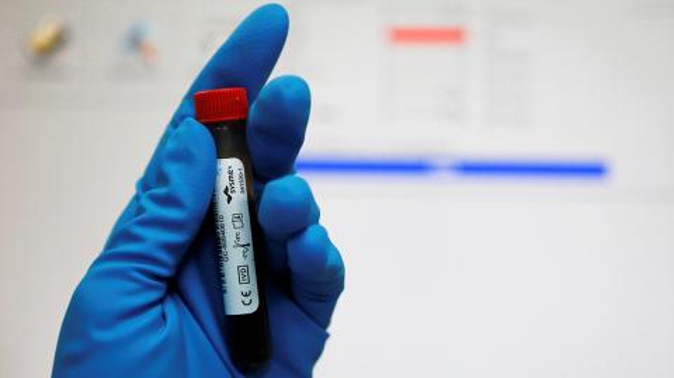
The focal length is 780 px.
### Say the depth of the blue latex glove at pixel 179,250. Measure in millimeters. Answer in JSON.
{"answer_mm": 238}

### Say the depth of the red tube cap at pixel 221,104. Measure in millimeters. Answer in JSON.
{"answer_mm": 225}

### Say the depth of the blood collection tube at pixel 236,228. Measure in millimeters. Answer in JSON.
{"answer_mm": 225}

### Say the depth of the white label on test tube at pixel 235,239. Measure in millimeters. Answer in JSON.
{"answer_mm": 225}

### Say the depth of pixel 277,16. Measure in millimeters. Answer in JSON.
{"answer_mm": 240}

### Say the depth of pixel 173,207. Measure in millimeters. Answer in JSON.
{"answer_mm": 234}

